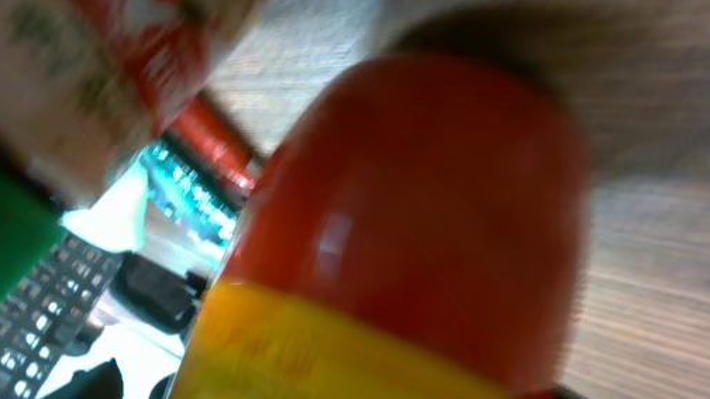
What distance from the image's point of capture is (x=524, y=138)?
7.3cm

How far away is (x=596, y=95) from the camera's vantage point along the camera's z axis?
78 mm

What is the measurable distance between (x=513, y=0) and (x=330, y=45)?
0.041 metres

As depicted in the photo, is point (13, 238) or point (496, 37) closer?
point (13, 238)

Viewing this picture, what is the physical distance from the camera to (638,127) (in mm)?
79

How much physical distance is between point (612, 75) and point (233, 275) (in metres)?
0.068

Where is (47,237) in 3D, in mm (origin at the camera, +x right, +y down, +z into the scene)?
(-47, 6, 65)

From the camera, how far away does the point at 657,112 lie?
7.5 centimetres

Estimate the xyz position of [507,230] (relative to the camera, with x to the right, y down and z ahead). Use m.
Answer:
(0.022, 0.005, 0.069)

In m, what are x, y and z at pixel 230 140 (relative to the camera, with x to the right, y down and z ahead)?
(-0.044, -0.021, 0.159)

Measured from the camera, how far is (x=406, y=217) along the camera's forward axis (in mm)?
67

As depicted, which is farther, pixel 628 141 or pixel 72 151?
pixel 628 141

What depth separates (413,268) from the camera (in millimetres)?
66

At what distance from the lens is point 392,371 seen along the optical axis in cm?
6.3

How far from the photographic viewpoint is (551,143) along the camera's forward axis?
0.076 metres

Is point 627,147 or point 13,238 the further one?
point 627,147

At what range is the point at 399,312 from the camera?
6.5 centimetres

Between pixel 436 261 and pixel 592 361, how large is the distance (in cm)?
12.5

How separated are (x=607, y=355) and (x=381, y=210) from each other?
123 millimetres

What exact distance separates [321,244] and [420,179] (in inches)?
0.68

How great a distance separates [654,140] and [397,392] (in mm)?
59
